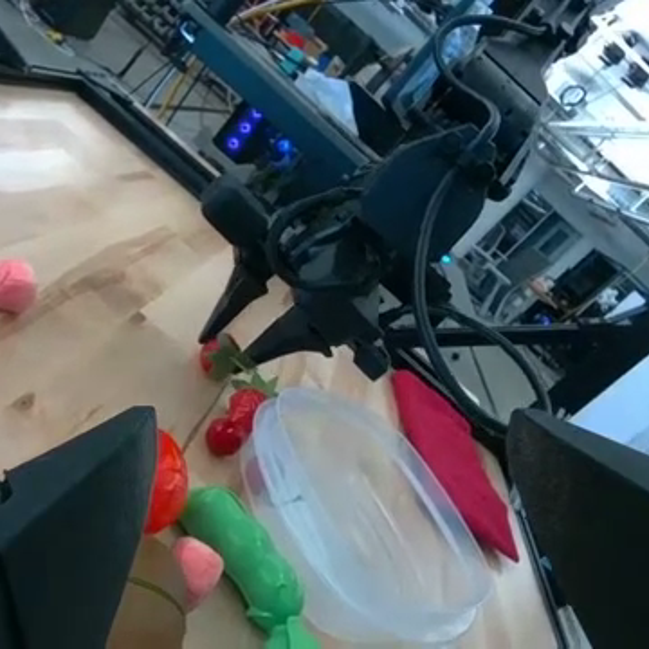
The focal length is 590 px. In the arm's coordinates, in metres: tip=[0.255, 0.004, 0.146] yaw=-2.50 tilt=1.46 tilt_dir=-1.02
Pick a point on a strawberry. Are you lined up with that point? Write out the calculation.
Strawberry: at (228, 435)
Where the gripper would land if lowered vertically: below the image
Gap right in the image ≈ 0.079 m
Gap up in the image ≈ 0.238 m
Image right, in the arm's axes = (cos(yaw), sin(yaw)) = (cos(-2.50), sin(-2.50)) = (-0.801, -0.598)
Image up, in the arm's axes = (-sin(yaw), cos(yaw)) = (0.598, -0.801)
Move = gap right * image right + gap up * image up = 0.079 * (-0.801, -0.598) + 0.238 * (0.598, -0.801) = (0.079, -0.238) m
Target = tip + move = (0.255, 0.004) + (0.079, -0.238) = (0.334, -0.234) m
Distance to move = sqrt(0.079^2 + (-0.238)^2) = 0.251 m
Lined up (within 0.02 m)? 0.251 >= 0.02, so no
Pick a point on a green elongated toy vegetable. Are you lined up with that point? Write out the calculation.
Green elongated toy vegetable: at (219, 523)
Where the gripper would land if lowered vertically: below the image
Gap right in the image ≈ 0.075 m
Gap up in the image ≈ 0.147 m
Image right, in the arm's axes = (cos(yaw), sin(yaw)) = (cos(-2.50), sin(-2.50)) = (-0.801, -0.598)
Image up, in the arm's axes = (-sin(yaw), cos(yaw)) = (0.598, -0.801)
Move = gap right * image right + gap up * image up = 0.075 * (-0.801, -0.598) + 0.147 * (0.598, -0.801) = (0.028, -0.163) m
Target = tip + move = (0.255, 0.004) + (0.028, -0.163) = (0.283, -0.159) m
Distance to move = sqrt(0.028^2 + (-0.163)^2) = 0.165 m
Lined up (within 0.02 m)? 0.165 >= 0.02, so no
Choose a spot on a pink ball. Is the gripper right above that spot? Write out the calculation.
Pink ball: at (8, 289)
Where the gripper would land if lowered vertically: below the image
Gap right in the image ≈ -0.093 m
Gap up in the image ≈ 0.244 m
Image right, in the arm's axes = (cos(yaw), sin(yaw)) = (cos(-2.50), sin(-2.50)) = (-0.801, -0.598)
Image up, in the arm's axes = (-sin(yaw), cos(yaw)) = (0.598, -0.801)
Move = gap right * image right + gap up * image up = -0.093 * (-0.801, -0.598) + 0.244 * (0.598, -0.801) = (0.220, -0.140) m
Target = tip + move = (0.255, 0.004) + (0.220, -0.140) = (0.475, -0.136) m
Distance to move = sqrt(0.220^2 + (-0.140)^2) = 0.261 m
Lined up (within 0.02 m)? 0.261 >= 0.02, so no
